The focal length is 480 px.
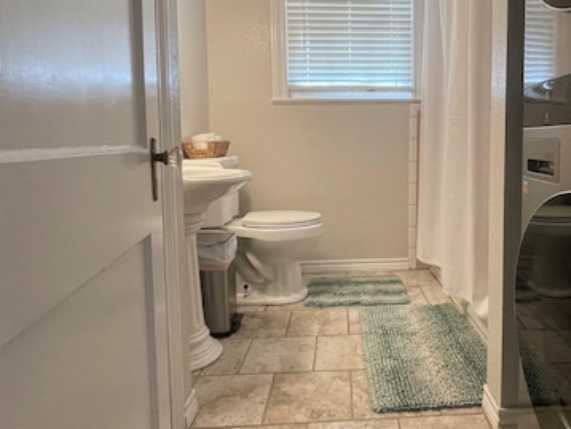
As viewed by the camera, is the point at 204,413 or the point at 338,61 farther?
the point at 338,61

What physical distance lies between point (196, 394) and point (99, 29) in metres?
1.33

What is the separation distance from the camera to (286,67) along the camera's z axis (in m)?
2.92

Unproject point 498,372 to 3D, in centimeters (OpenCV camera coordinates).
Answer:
(62, 46, 135)

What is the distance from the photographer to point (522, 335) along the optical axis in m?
0.98

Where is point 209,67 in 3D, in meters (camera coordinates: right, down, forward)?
(-0.44, -0.89, 2.94)

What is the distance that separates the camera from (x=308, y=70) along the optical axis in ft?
9.64

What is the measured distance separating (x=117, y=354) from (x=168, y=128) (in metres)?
0.64

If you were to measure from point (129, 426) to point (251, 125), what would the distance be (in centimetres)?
223

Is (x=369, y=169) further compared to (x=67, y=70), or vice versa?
(x=369, y=169)

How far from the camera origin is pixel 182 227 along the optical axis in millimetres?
1475

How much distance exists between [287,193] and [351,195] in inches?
15.6

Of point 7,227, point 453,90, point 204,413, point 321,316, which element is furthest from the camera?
point 321,316

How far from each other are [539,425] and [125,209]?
0.91 meters

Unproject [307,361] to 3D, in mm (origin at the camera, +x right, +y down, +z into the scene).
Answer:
(97, 566, 1943)

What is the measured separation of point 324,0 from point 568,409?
104 inches

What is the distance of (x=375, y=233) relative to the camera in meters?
3.02

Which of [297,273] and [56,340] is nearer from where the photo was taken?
[56,340]

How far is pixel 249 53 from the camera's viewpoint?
2.92 metres

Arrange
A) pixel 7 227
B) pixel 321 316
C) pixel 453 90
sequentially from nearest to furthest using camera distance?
pixel 7 227 → pixel 453 90 → pixel 321 316

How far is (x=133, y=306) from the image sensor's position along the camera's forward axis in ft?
3.17

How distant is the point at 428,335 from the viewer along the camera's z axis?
6.75 ft

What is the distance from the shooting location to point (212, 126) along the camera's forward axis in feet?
9.85
